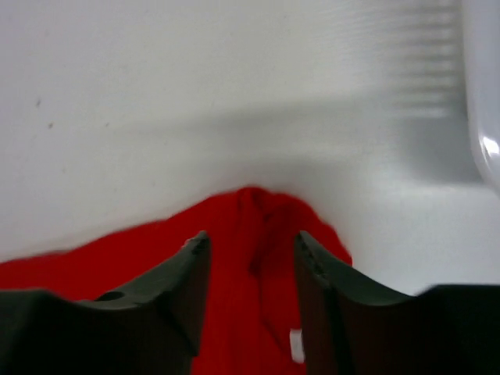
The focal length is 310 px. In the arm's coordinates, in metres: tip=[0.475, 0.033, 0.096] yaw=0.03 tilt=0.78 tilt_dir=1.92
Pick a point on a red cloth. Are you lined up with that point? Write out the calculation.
Red cloth: pixel (252, 224)
Going straight down, the gripper lands at: (289, 204)
Error right in the image ≈ -0.031 m
Error up in the image ≈ -0.017 m
Image right, in the arm's axes = (cos(yaw), sin(yaw)) = (cos(0.03), sin(0.03)) = (1.000, 0.030)
Image up, in the arm's axes = (-sin(yaw), cos(yaw)) = (-0.030, 1.000)
Move = error right × image right + error up × image up = -0.031 × (1.000, 0.030) + (-0.017) × (-0.030, 1.000) = (-0.030, -0.018) m
Goal = tip + move = (0.475, 0.033) + (-0.030, -0.018) = (0.445, 0.015) m
Length of the move = √((-0.030)² + (-0.018)²) = 0.035 m
Lined up (within 0.02 m)? 0.035 ≥ 0.02, so no
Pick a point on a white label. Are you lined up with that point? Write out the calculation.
White label: pixel (295, 333)
Going straight down, the gripper lands at: (289, 204)
Error right in the image ≈ 0.007 m
Error up in the image ≈ -0.105 m
Image right, in the arm's axes = (cos(yaw), sin(yaw)) = (cos(0.03), sin(0.03)) = (1.000, 0.030)
Image up, in the arm's axes = (-sin(yaw), cos(yaw)) = (-0.030, 1.000)
Move = error right × image right + error up × image up = 0.007 × (1.000, 0.030) + (-0.105) × (-0.030, 1.000) = (0.010, -0.105) m
Goal = tip + move = (0.475, 0.033) + (0.010, -0.105) = (0.485, -0.072) m
Length of the move = √(0.010² + (-0.105)²) = 0.105 m
Lined up (within 0.02 m)? 0.105 ≥ 0.02, so no
